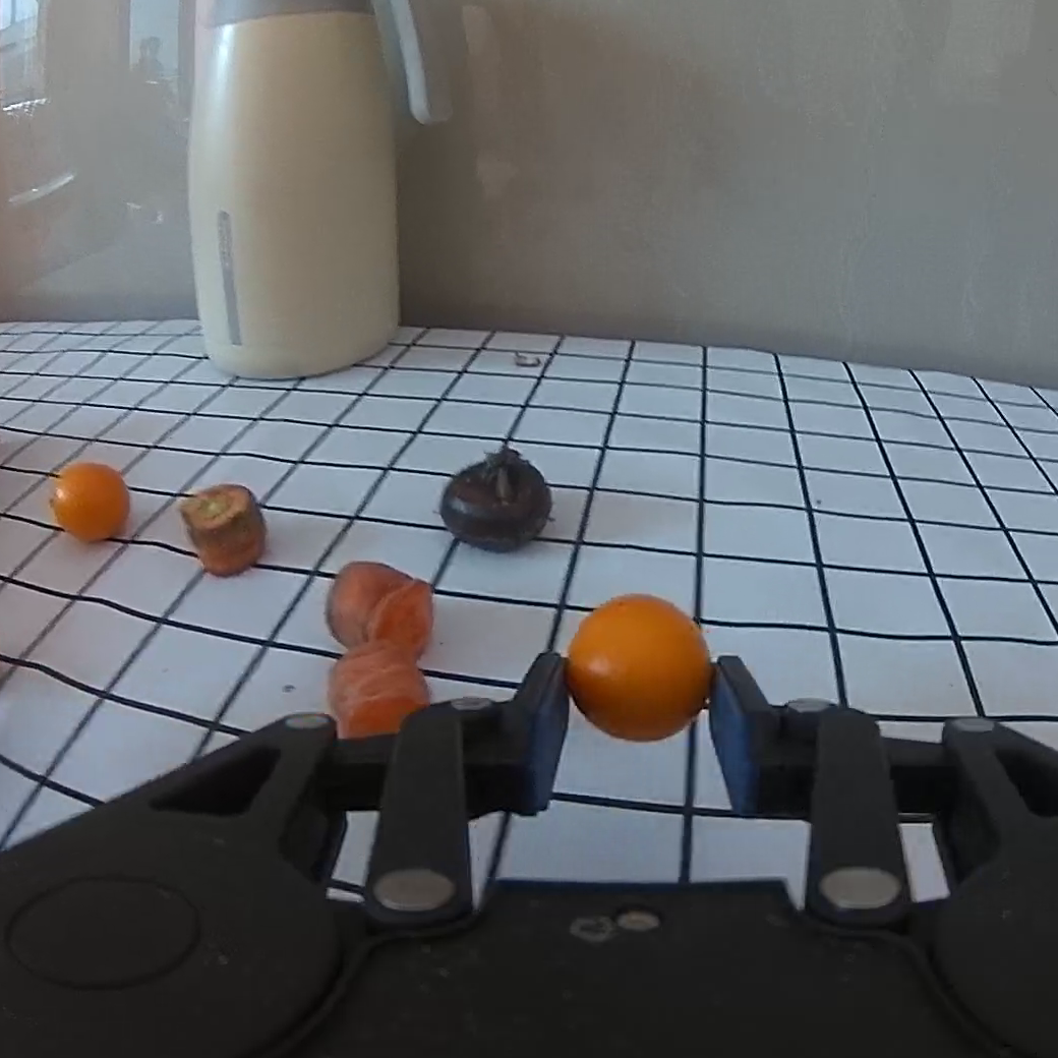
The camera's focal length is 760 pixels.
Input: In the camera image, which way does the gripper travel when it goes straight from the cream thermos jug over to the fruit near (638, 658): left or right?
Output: Right.
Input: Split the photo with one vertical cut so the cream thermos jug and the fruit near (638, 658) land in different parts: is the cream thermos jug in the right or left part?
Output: Left.
